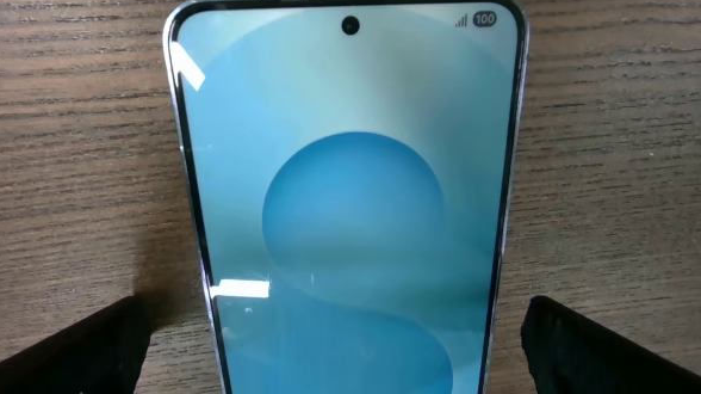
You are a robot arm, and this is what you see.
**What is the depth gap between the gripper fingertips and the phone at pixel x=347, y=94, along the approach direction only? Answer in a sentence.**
Ignoring sideways offset, the phone at pixel x=347, y=94 is ahead of the fingertips along the gripper's axis by 12 mm.

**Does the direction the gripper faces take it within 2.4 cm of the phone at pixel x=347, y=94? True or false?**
False.

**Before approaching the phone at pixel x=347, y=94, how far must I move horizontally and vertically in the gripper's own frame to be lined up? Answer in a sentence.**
The sideways and vertical offset from the gripper's axis to the phone at pixel x=347, y=94 is 3 mm to the right and 52 mm up.

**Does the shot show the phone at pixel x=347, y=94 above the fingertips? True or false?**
True.

